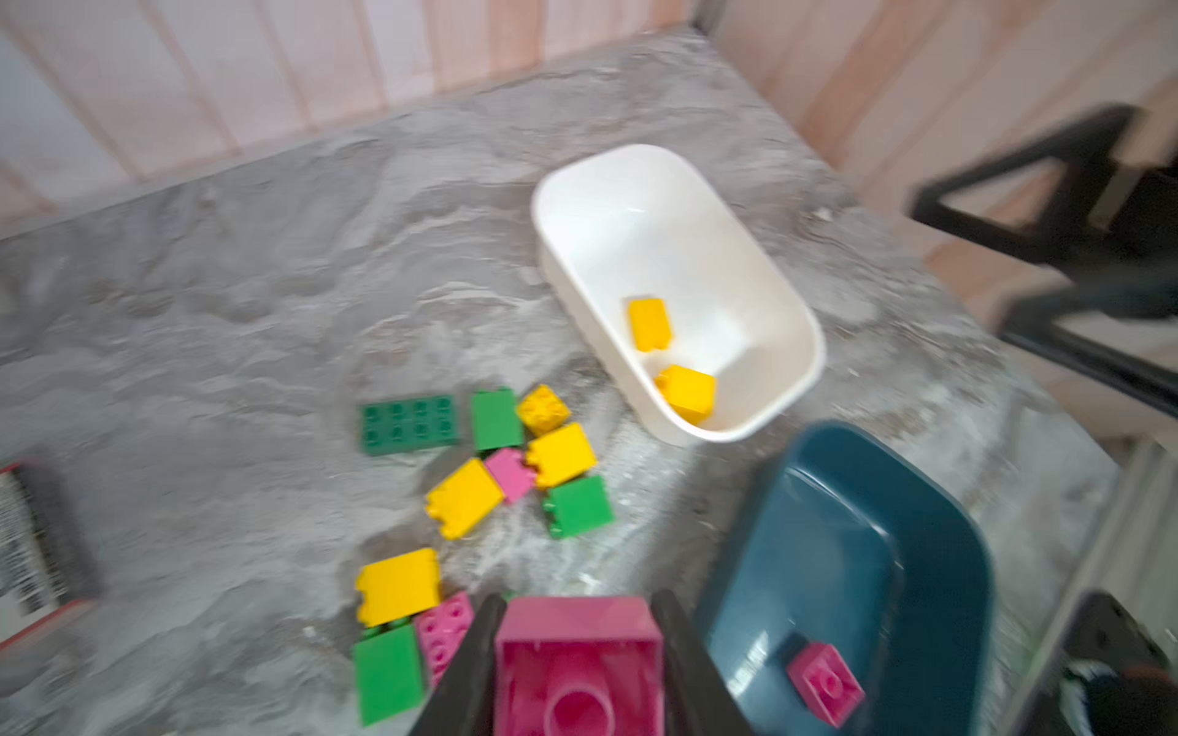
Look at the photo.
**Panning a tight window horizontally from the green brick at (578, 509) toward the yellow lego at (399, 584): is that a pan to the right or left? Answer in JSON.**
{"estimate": "left"}

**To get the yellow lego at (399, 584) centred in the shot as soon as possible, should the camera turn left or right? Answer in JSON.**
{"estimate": "left"}

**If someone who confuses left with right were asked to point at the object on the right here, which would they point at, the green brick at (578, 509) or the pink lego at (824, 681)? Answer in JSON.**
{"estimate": "the green brick"}

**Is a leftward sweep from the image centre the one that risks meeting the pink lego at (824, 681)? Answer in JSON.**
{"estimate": "no"}

